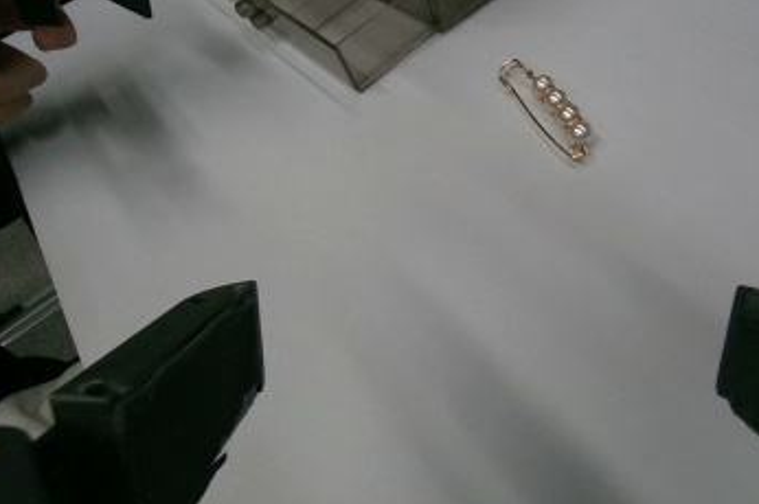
How wide does the hand have to open to take the gold pearl-beaded safety-pin brooch at pixel (564, 112) in centimeters?

1.9 cm.

